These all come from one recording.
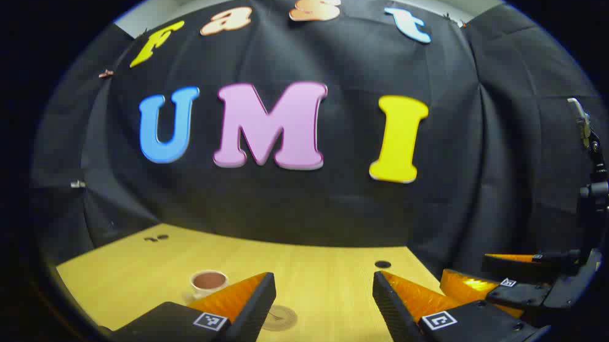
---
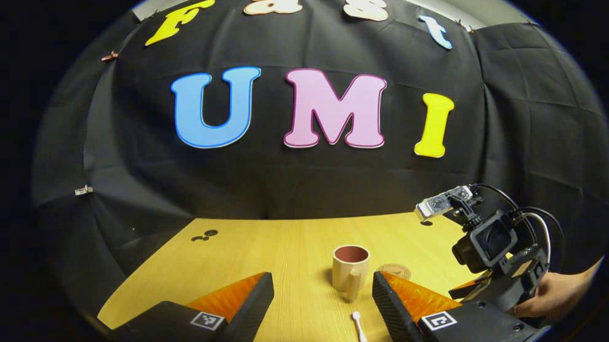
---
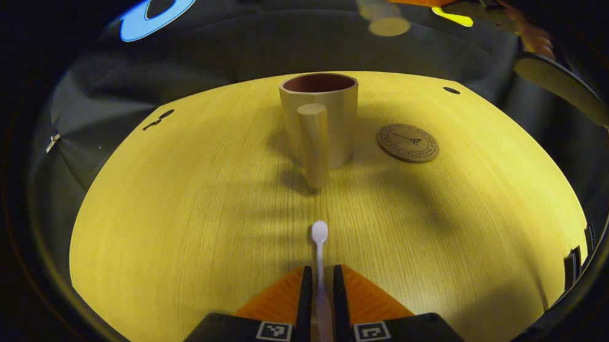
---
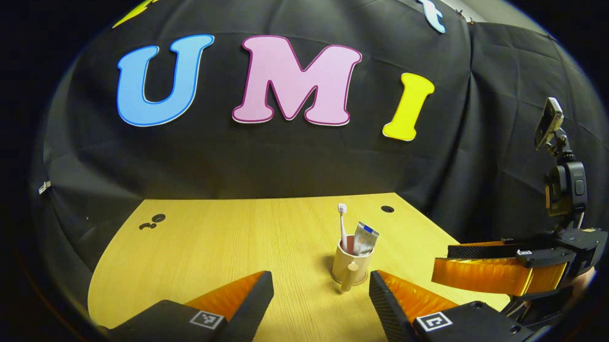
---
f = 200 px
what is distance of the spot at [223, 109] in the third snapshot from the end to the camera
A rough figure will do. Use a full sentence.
The camera is separated from the spot at [223, 109] in the third snapshot from the end by 24 inches.

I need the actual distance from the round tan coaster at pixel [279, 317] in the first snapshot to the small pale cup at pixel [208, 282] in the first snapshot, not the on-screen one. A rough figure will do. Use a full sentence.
The distance of the round tan coaster at pixel [279, 317] in the first snapshot from the small pale cup at pixel [208, 282] in the first snapshot is about 7 inches.

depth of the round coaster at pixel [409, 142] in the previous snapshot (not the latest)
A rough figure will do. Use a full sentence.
The depth of the round coaster at pixel [409, 142] in the previous snapshot (not the latest) is 9 inches.

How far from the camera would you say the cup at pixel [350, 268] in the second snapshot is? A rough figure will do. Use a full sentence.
The camera sees the cup at pixel [350, 268] in the second snapshot at a depth of 13 inches.

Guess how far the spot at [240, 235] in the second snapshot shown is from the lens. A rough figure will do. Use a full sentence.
The spot at [240, 235] in the second snapshot shown lies at roughly 24 inches from the camera.

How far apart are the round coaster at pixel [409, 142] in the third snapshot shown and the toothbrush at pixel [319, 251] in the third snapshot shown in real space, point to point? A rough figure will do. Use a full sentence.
The round coaster at pixel [409, 142] in the third snapshot shown and the toothbrush at pixel [319, 251] in the third snapshot shown are 8 inches apart.

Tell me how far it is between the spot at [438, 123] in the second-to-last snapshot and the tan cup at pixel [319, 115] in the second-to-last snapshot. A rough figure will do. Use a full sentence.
The spot at [438, 123] in the second-to-last snapshot and the tan cup at pixel [319, 115] in the second-to-last snapshot are 10 inches apart.

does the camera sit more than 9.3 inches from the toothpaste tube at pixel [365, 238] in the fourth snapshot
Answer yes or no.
yes

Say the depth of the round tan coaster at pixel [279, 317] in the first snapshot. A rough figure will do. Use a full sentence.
In camera coordinates, the round tan coaster at pixel [279, 317] in the first snapshot has a depth of 11 inches.

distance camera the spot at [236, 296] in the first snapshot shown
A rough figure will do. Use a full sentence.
Along the camera's viewing axis, the spot at [236, 296] in the first snapshot shown is 4 inches out.

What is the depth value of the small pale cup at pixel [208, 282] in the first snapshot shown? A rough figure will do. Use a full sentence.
Seen from the camera, the small pale cup at pixel [208, 282] in the first snapshot shown lies at a depth of 13 inches.

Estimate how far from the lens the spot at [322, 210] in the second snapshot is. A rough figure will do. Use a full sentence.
The z-distance from the camera to the spot at [322, 210] in the second snapshot is 29 inches.

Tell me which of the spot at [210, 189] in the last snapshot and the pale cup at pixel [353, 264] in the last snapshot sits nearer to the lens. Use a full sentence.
Comparing the spot at [210, 189] in the last snapshot and the pale cup at pixel [353, 264] in the last snapshot, the smaller distance from the camera belongs to the pale cup at pixel [353, 264] in the last snapshot.

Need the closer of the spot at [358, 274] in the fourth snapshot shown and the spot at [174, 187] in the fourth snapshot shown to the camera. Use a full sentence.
Checking the spot at [358, 274] in the fourth snapshot shown against the spot at [174, 187] in the fourth snapshot shown, the one with less depth is the spot at [358, 274] in the fourth snapshot shown.

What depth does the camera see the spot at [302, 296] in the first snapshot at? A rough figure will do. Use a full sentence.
The camera is separated from the spot at [302, 296] in the first snapshot by 14 inches.

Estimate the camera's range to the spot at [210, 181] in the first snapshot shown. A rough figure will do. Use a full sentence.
The camera depth at the spot at [210, 181] in the first snapshot shown is 26 inches.

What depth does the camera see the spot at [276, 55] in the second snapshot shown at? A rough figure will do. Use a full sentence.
The spot at [276, 55] in the second snapshot shown appears at a camera distance of 23 inches.

